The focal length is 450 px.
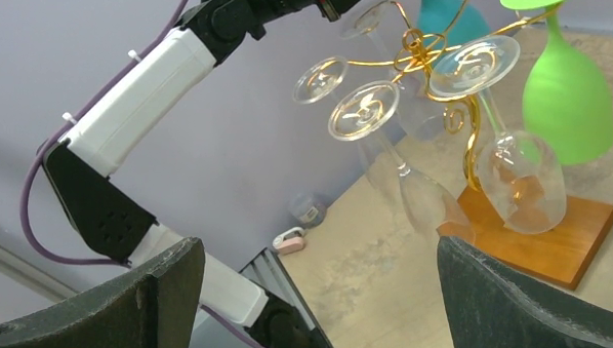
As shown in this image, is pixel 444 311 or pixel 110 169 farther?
pixel 444 311

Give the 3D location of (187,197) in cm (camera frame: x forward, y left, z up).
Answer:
(83.6, 22.1, -4.5)

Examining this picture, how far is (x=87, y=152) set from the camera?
44.8cm

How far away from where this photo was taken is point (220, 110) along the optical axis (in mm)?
801

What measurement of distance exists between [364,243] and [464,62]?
48.9 cm

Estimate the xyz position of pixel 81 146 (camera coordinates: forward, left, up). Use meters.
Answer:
(0.444, 0.219, 0.027)

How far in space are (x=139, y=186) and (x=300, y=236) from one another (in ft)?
1.03

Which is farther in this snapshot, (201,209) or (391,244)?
(201,209)

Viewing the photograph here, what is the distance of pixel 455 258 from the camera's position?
127 mm

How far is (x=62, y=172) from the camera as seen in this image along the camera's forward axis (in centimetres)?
43.0

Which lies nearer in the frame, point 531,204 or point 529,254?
point 531,204

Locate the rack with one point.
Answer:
(441, 47)

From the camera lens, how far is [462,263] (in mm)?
120

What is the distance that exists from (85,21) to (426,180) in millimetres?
558

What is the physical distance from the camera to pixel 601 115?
16.68 inches

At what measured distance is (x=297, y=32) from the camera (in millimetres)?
803

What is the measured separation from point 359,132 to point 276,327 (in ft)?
1.14

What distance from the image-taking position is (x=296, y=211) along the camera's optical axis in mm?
899
